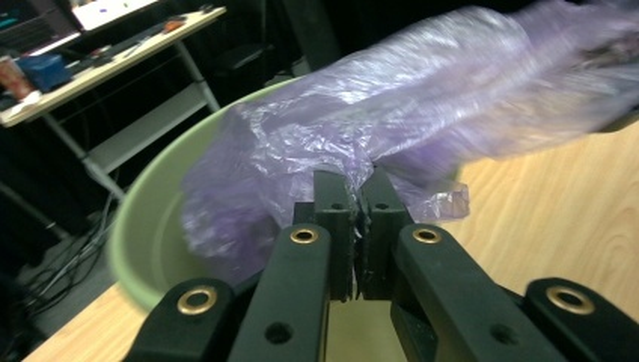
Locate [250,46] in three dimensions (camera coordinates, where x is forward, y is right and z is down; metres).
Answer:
(2.013, -0.422, -0.834)

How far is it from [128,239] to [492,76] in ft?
0.680

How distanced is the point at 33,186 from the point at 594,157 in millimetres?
2164

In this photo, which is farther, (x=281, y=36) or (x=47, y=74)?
(x=281, y=36)

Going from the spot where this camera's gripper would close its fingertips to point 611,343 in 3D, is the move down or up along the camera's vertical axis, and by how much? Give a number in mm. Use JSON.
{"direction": "down", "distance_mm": 17}

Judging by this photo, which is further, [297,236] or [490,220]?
[490,220]

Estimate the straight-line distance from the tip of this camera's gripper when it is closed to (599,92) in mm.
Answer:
99

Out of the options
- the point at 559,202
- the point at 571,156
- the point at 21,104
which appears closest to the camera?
the point at 559,202

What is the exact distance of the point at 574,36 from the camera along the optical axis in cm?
12.9

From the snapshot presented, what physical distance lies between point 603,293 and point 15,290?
176.7 centimetres

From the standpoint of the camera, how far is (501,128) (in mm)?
111

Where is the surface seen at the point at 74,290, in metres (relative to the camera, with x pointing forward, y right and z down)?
(1.490, -1.125, 0.502)

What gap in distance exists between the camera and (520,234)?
0.330 m

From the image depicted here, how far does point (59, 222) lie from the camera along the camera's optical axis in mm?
1752

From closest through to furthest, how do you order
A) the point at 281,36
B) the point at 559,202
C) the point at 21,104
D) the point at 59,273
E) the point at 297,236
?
the point at 297,236 < the point at 559,202 < the point at 21,104 < the point at 59,273 < the point at 281,36

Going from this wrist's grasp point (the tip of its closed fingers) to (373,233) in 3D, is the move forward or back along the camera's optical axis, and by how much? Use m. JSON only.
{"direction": "back", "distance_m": 0.029}

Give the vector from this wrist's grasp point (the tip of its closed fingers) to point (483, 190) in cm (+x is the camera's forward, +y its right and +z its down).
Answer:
(27.2, 18.4, 0.4)

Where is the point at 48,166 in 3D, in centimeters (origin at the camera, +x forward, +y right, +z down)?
(167.4, -139.6, -7.5)

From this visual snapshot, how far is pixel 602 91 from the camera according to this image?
0.117 m

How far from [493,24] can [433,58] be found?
30mm

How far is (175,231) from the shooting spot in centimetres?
24.3

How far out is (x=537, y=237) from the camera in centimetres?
32.2

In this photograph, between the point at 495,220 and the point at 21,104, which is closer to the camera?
the point at 495,220

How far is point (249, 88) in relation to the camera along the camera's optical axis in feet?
6.709

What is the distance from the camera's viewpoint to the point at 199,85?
198.6 cm

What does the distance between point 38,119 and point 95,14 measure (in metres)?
0.575

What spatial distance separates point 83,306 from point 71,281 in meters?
0.230
